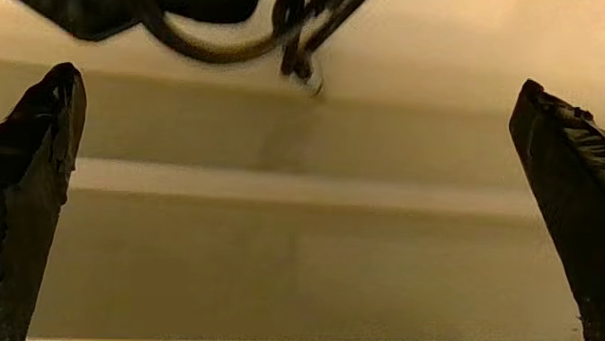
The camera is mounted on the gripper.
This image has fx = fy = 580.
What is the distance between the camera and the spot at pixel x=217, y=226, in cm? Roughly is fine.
Along the camera's viewing axis, the spot at pixel x=217, y=226 is 18 cm out.
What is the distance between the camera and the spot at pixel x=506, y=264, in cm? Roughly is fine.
Along the camera's viewing axis, the spot at pixel x=506, y=264 is 20 cm out.
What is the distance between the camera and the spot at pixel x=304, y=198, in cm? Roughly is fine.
Along the camera's viewing axis, the spot at pixel x=304, y=198 is 20 cm out.
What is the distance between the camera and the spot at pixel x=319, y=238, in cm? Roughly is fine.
Along the camera's viewing axis, the spot at pixel x=319, y=238 is 19 cm out.
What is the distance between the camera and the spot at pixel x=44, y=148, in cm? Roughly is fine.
Along the camera's viewing axis, the spot at pixel x=44, y=148 is 10 cm out.
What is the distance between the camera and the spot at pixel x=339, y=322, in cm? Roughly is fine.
Along the camera's viewing axis, the spot at pixel x=339, y=322 is 16 cm out.
